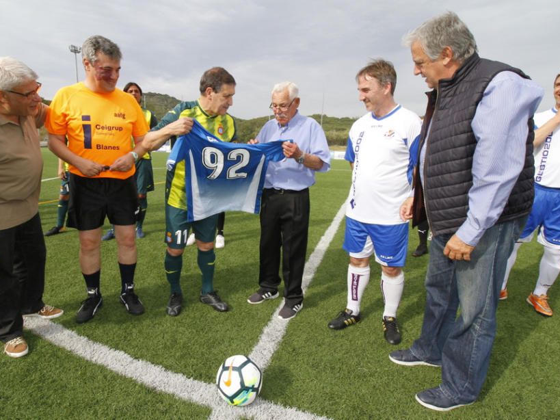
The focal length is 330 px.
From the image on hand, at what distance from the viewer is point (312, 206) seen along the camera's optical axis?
930 cm

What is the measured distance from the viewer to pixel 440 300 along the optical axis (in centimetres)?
256

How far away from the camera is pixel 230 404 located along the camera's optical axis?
2252mm

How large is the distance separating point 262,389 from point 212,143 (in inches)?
82.4

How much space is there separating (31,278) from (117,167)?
1.36 meters

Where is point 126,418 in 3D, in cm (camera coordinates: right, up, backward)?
(-99, -134, -207)

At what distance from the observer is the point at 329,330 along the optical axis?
128 inches

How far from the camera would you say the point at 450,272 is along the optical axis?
242 centimetres

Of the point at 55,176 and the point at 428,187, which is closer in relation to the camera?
the point at 428,187

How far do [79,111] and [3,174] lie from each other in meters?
0.77

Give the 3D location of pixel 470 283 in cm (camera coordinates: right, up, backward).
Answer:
(119, -46, -216)

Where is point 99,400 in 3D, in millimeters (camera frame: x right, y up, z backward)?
(-1234, -1298, -2180)

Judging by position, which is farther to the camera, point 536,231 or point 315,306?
point 536,231

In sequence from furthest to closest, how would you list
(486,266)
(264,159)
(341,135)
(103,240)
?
(341,135) > (103,240) > (264,159) > (486,266)

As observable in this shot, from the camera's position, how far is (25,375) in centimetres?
235

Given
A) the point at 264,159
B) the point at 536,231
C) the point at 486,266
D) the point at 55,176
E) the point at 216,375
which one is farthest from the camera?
the point at 55,176

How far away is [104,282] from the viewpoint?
13.1ft

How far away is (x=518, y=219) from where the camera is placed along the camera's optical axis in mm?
2132

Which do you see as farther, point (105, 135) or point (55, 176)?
point (55, 176)

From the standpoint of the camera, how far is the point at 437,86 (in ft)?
7.07

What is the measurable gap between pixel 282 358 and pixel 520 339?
92.0 inches

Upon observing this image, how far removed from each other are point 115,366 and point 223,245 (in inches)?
127

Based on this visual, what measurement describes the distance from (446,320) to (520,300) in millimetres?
2122
